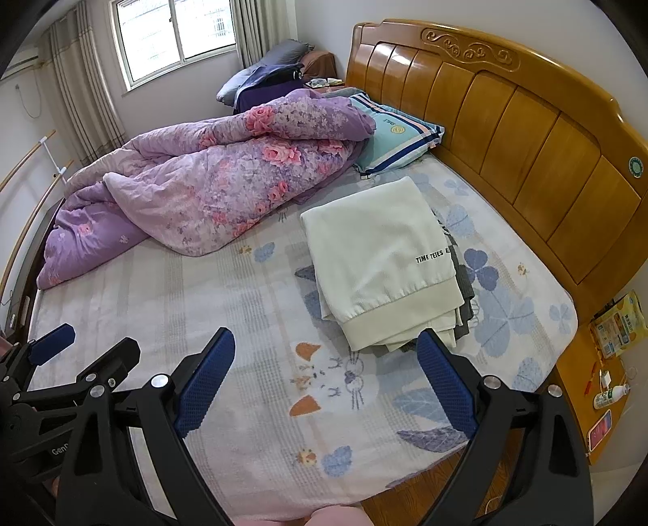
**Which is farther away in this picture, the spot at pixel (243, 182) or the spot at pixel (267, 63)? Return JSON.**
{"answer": "spot at pixel (267, 63)"}

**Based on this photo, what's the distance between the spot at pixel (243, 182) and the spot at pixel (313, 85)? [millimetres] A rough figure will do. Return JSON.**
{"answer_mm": 1498}

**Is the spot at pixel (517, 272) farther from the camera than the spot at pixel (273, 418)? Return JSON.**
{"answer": true}

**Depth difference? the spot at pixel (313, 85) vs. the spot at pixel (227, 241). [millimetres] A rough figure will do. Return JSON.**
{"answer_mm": 907}

